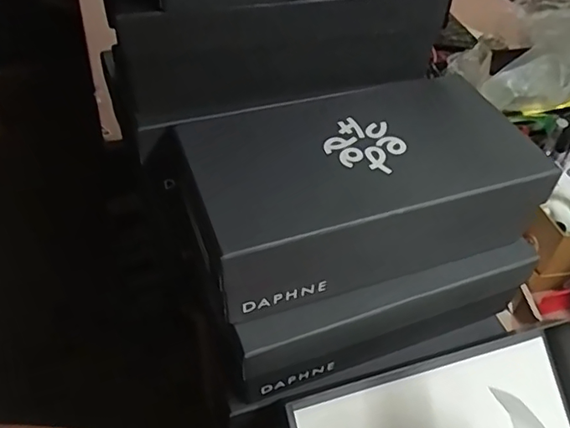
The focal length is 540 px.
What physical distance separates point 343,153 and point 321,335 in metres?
0.16

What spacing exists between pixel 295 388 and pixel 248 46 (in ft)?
1.04

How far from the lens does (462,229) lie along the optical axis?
0.47 metres

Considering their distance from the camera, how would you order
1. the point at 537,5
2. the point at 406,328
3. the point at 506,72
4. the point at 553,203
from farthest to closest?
the point at 537,5 > the point at 506,72 > the point at 553,203 > the point at 406,328

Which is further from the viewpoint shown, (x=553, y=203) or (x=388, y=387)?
(x=553, y=203)

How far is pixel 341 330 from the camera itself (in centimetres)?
45.8

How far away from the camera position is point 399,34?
1.672ft

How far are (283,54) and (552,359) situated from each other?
1.332ft

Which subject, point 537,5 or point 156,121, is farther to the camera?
point 537,5

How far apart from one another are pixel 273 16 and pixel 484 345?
1.265 feet

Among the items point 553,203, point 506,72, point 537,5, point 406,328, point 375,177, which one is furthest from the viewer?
point 537,5

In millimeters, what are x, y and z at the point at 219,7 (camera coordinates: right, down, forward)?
(-55, -173, 448)

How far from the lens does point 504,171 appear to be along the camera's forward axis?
0.44 metres

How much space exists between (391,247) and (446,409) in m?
0.19

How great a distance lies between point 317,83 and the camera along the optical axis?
537mm

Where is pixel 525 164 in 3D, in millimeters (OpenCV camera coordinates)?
(200, -41, 446)

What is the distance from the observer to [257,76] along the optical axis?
0.52m

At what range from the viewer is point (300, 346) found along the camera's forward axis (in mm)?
448

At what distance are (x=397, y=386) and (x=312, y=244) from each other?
8.31 inches

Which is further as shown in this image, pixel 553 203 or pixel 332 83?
pixel 553 203

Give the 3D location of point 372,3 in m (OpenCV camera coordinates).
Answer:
(0.079, -0.190, 0.483)

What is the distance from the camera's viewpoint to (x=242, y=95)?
0.53 m

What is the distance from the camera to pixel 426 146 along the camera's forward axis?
18.58 inches
